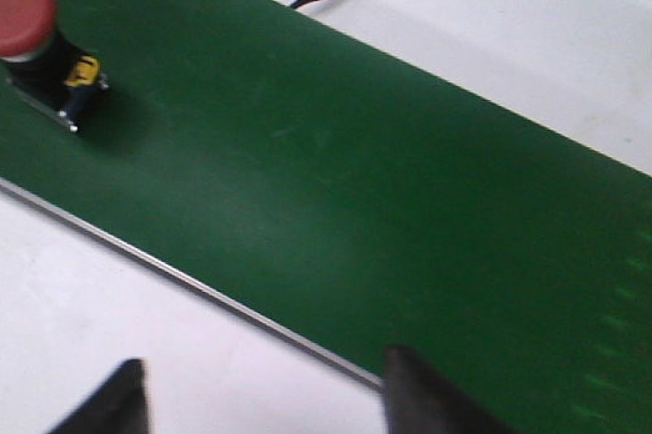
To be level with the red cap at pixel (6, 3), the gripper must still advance 6.1 in.
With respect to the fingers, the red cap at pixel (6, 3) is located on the left.
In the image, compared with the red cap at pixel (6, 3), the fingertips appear lower.
